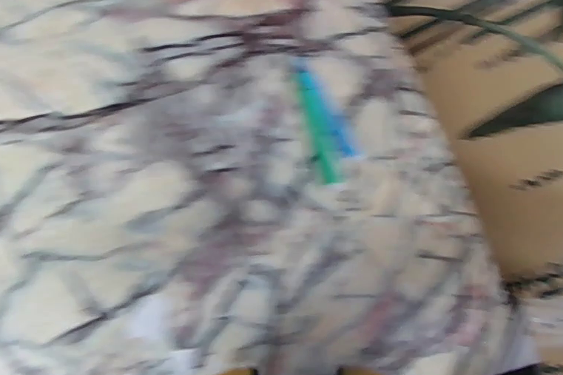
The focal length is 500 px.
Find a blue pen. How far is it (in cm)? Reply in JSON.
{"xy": [336, 123], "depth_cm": 47.9}
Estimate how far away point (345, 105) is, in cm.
52.6
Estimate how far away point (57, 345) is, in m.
0.24
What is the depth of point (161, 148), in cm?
34.1
